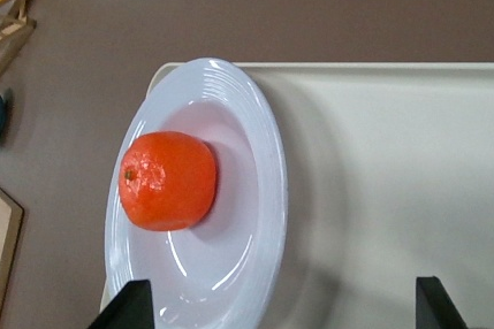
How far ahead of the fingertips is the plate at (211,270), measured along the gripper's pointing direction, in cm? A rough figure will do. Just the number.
16

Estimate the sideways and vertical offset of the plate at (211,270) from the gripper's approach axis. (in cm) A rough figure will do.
7 left, 7 down

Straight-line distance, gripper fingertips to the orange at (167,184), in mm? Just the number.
166

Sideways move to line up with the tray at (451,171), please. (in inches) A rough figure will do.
3 right

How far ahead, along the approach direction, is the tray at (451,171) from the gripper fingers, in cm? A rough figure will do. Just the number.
6

